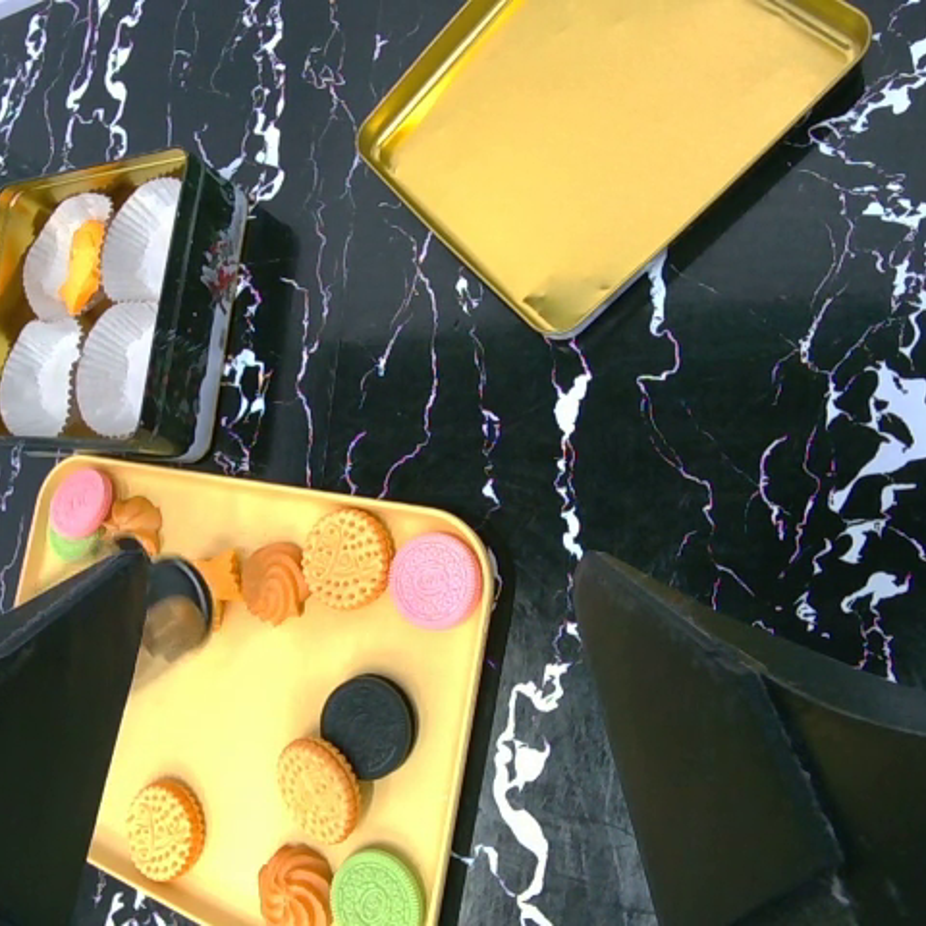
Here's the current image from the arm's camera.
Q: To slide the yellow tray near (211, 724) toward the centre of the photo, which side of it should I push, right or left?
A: left
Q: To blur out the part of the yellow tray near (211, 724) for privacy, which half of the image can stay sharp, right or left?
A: right
